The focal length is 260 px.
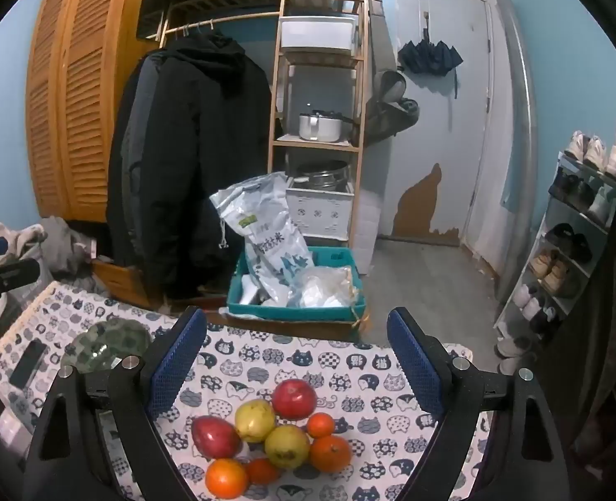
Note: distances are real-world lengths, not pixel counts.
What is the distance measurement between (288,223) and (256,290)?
0.216 metres

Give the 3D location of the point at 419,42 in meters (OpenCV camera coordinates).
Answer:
(0.665, -1.188, 1.002)

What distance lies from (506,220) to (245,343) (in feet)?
5.441

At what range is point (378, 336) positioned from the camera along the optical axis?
100.5 centimetres

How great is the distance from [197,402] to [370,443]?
295 millimetres

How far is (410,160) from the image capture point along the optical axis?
1.475m

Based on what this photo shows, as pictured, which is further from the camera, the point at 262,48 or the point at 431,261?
the point at 431,261

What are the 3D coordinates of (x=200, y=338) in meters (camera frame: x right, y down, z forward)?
(-0.046, 0.039, 0.100)

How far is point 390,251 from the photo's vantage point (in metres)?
1.622

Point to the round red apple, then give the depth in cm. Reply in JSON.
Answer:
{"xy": [293, 398], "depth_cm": 34.4}

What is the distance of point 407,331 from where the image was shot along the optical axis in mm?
94

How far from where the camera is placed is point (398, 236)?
5.746 ft

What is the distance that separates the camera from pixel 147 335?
1.481 feet

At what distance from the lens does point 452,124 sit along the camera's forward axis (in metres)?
1.316

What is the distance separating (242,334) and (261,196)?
1.209 ft

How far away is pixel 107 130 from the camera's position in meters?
0.578

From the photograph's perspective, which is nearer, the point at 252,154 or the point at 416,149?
the point at 252,154

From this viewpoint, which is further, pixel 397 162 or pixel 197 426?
pixel 397 162
